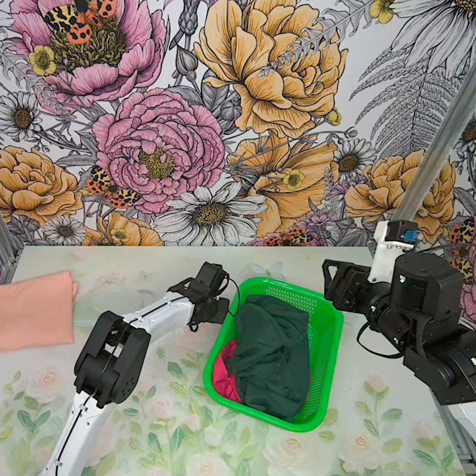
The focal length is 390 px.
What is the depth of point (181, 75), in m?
0.878
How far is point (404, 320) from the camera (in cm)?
49.2
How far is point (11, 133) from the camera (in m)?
0.975
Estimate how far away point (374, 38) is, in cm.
82.4
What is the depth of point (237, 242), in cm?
127.0
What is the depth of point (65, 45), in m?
0.830
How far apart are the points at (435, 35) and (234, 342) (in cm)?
79.3
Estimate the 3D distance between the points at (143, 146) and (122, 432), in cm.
69.8
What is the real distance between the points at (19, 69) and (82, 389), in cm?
70.8
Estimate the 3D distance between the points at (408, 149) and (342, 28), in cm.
37.5
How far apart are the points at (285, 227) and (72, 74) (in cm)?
71.9
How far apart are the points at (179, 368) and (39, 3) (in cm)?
83.5
